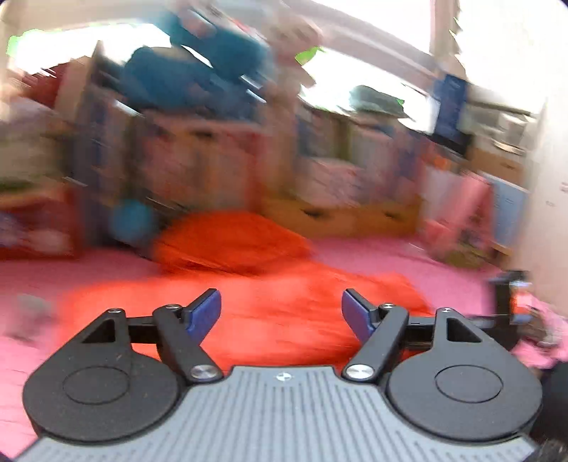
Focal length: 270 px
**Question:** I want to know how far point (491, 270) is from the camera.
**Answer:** Around 0.533 m.

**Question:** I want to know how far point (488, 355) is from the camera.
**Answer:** Around 0.051 m.

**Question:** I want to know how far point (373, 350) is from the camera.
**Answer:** Around 0.068 m.

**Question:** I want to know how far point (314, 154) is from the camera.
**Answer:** Around 0.589 m.

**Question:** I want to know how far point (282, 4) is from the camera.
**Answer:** Around 0.484 m.

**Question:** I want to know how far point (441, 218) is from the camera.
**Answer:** Around 0.622 m.

